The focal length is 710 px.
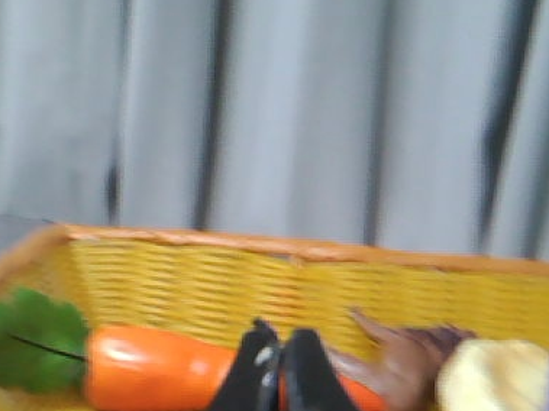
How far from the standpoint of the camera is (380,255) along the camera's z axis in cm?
43.4

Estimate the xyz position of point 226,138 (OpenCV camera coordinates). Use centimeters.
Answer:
(-4.4, -6.3, 65.6)

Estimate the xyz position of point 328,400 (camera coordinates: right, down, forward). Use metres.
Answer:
(0.007, 0.024, 0.089)

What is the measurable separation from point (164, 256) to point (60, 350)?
106 mm

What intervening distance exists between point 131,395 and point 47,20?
411 millimetres

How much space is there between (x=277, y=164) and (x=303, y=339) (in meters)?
0.54

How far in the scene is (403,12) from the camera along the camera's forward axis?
2.006 ft

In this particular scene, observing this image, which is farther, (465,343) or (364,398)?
(465,343)

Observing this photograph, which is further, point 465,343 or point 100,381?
point 465,343

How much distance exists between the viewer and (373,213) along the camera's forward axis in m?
0.67

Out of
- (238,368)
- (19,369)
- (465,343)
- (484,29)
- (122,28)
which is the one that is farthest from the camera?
(122,28)

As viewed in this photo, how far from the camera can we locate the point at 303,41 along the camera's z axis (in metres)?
0.61

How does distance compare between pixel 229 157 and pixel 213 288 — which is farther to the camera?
pixel 229 157

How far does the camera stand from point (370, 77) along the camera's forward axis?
624 mm

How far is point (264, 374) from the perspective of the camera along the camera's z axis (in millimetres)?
95

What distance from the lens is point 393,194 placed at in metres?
0.65

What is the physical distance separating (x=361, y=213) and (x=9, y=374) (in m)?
0.39

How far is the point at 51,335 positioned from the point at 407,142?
389mm

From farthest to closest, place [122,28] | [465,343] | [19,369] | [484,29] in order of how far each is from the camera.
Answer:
1. [122,28]
2. [484,29]
3. [465,343]
4. [19,369]

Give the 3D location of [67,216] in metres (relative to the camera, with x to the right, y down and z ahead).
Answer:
(-0.197, 0.010, 0.678)

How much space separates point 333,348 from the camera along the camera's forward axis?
42.1 cm

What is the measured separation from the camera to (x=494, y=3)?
591 mm

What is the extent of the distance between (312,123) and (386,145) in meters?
0.07
